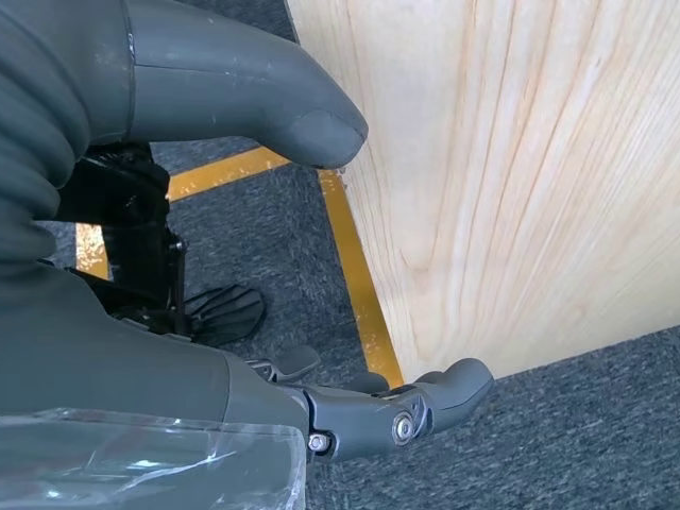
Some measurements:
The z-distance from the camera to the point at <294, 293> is 75 cm.
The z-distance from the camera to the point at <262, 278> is 77 cm.
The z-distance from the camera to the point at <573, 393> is 61 cm.
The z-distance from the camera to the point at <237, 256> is 79 cm.
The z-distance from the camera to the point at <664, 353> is 61 cm.
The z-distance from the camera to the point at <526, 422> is 61 cm.
